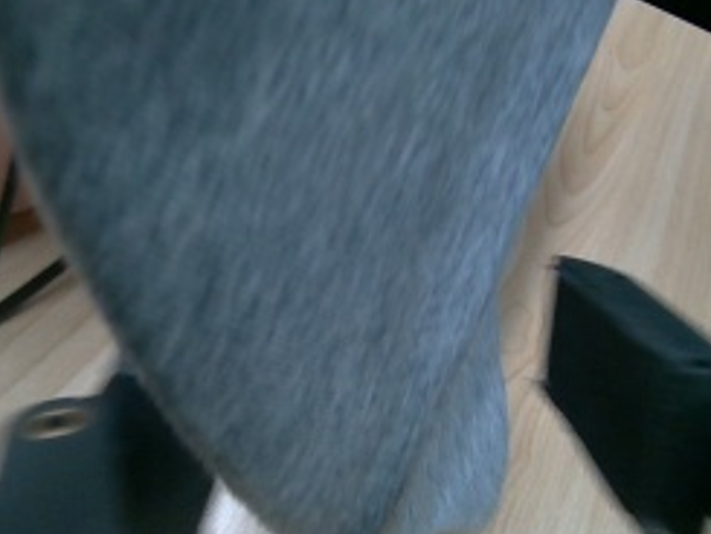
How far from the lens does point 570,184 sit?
305mm

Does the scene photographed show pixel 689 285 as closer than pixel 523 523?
No

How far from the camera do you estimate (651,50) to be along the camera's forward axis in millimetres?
428

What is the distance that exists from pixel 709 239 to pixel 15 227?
300mm

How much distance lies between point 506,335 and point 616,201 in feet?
0.377

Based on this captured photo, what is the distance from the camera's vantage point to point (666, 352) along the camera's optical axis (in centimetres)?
7.5

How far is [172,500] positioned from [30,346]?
0.125 meters

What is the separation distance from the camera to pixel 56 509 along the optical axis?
5.4 cm

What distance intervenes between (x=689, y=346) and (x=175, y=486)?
65 millimetres

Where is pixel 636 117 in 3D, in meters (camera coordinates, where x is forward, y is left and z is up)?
(0.364, -0.159, 0.085)

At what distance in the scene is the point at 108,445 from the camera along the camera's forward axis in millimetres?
65

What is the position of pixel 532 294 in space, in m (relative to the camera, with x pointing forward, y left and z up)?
(0.250, -0.069, -0.011)

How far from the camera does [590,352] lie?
0.294ft

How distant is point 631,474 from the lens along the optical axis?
0.080 m

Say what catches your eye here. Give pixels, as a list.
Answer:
- grey hat (294, 213)

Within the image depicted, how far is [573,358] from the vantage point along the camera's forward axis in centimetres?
9.4

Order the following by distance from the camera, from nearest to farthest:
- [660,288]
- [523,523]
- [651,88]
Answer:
1. [523,523]
2. [660,288]
3. [651,88]
